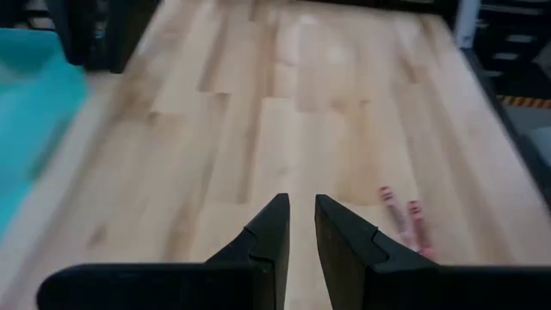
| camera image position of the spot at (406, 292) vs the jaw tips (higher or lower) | lower |
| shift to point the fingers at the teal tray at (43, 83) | 23.7 centimeters left, 3.2 centimeters up |
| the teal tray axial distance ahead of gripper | 17.7 centimeters |
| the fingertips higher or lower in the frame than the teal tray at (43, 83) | lower |
